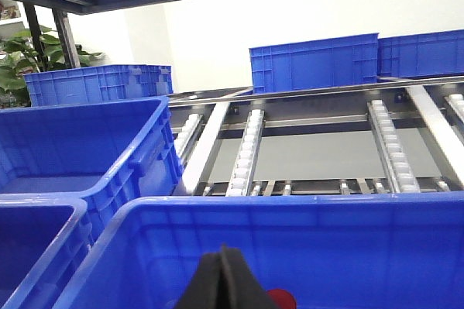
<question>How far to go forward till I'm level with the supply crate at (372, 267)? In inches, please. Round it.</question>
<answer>I'd say 10 in.</answer>
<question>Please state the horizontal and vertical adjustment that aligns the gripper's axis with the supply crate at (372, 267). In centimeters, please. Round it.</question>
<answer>It's 16 cm right and 16 cm down in the gripper's frame.</answer>
